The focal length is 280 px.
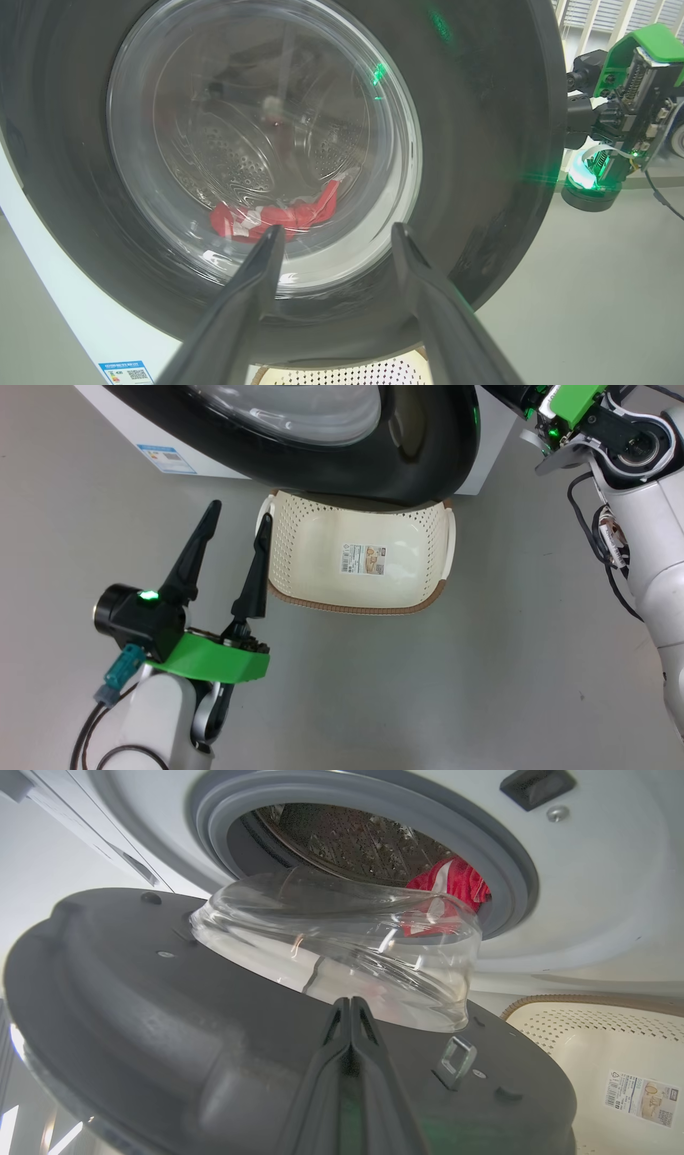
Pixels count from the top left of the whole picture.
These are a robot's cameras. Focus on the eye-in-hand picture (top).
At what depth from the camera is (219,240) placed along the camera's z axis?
13.84 inches

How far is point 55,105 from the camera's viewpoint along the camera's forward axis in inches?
8.69

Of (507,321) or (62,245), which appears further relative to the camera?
(507,321)

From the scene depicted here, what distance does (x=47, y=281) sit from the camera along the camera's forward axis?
0.313 m

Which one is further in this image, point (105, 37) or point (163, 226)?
point (163, 226)

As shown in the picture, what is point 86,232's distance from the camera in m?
0.270

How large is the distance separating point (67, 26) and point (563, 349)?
0.905 m

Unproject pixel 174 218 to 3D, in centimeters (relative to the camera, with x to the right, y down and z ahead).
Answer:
(-20.5, 3.3, 32.7)

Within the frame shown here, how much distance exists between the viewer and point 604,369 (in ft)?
1.732

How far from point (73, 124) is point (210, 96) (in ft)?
0.422

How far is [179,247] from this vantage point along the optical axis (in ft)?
1.085

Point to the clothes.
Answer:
[281, 215]

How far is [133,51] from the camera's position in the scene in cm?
24.1

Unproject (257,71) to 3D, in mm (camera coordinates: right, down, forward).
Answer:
(-93, -133, 294)

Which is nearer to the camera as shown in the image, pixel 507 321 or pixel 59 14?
pixel 59 14

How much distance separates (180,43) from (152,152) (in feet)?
0.415

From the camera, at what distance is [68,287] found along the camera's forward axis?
0.321 metres

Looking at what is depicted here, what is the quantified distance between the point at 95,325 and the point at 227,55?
0.402 metres
